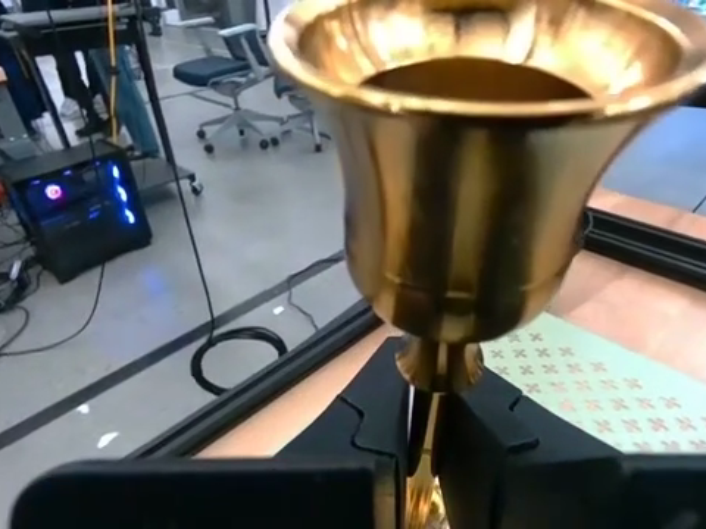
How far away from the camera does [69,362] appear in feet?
5.578

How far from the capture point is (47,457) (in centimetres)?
137.4

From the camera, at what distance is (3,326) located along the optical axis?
189.1 centimetres

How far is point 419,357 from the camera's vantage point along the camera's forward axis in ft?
0.253

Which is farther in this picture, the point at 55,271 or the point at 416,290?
the point at 55,271

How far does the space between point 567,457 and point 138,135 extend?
3.038m

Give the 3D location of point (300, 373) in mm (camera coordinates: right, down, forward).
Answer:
(-43, 91, 394)

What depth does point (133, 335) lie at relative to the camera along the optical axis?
1.805 meters

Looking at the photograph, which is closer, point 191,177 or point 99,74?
point 99,74

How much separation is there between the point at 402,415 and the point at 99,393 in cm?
176.6

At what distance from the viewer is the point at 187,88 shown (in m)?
3.684

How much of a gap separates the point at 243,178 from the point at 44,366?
5.367 feet

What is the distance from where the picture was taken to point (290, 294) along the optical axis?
1973 millimetres

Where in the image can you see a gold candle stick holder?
(478,175)

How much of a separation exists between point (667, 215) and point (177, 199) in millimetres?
2662

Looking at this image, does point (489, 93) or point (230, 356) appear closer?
point (489, 93)

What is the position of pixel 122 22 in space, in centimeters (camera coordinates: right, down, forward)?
(-107.7, -113.3, 224.7)

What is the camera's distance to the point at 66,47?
2238mm
